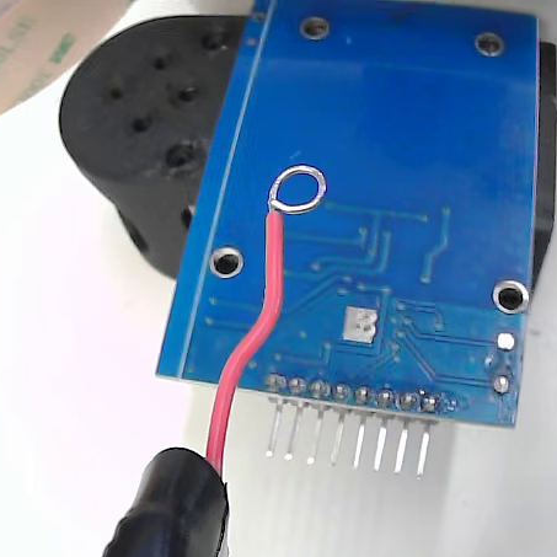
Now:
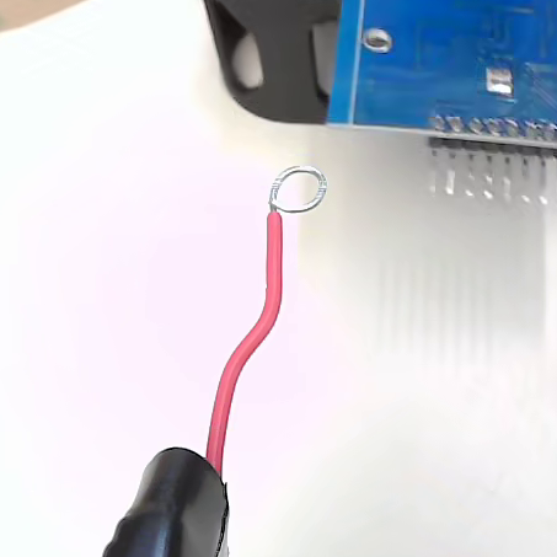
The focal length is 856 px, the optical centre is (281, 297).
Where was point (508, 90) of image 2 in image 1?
[369, 338]
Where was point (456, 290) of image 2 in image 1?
[341, 496]
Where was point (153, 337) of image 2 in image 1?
[39, 510]
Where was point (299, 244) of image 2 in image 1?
[184, 428]
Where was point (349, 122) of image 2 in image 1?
[178, 375]
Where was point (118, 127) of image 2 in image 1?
[23, 272]
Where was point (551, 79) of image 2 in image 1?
[427, 321]
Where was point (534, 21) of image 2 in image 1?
[425, 232]
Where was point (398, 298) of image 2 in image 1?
[279, 499]
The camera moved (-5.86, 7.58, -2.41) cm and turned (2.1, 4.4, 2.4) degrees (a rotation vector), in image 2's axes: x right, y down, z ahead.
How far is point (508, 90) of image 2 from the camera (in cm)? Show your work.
Match in image 1: (369, 338)
Lens distortion: too large to triangulate
Depth ≈ 22.7 cm
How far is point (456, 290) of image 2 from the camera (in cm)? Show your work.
Match in image 1: (341, 496)
Lens distortion: too large to triangulate
Depth ≈ 28.8 cm
